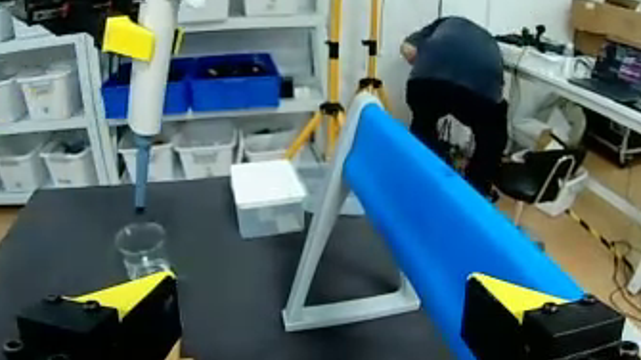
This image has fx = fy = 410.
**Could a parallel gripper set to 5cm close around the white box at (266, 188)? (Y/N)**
N.

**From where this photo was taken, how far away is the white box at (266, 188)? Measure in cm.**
61.0cm.

